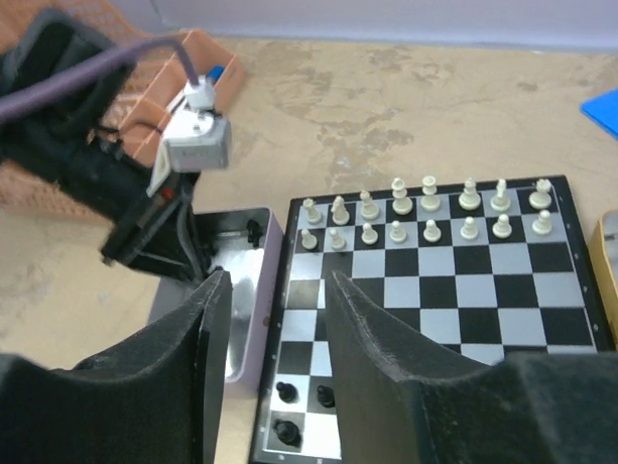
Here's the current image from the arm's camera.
Operator: In order to align with the board at pixel (495, 295), should the arm translate left or right? Tell me briefly.
Robot: In this image, the board at pixel (495, 295) sits on the gripper's right.
Operator: Tool tip moves 3 centimetres along its heading. Still short of the black pawn at pixel (287, 392) afterwards? Return a boolean.
Robot: True
